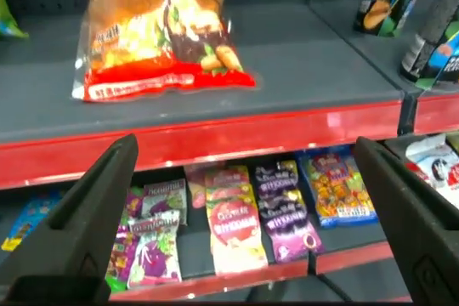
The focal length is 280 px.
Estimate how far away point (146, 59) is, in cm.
27.4
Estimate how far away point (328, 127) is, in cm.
28.8
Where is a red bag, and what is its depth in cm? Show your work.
Location: (159, 52)
Endpoints: (78, 51), (235, 51)
Size in the image = 235 − 78 = 157 px
True size ≈ 16.5 cm
Depth = focal length × true size ÷ size in the image = 280 × 16.5 ÷ 157 = 29.4 cm
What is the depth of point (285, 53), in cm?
35.5
